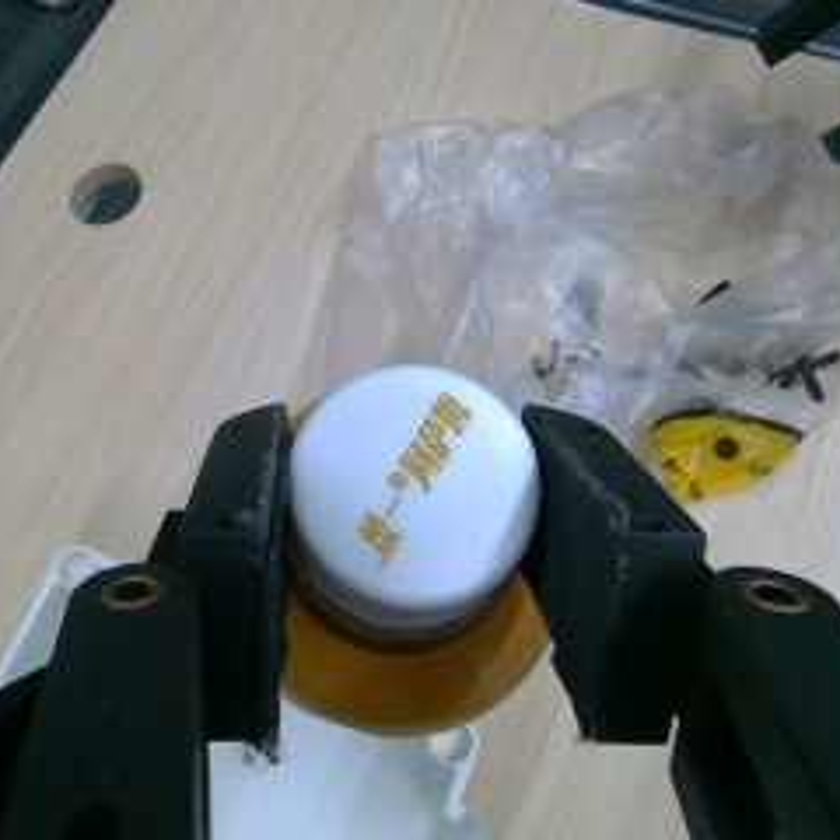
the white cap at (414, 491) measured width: 0.030 metres
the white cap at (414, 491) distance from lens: 0.091 metres
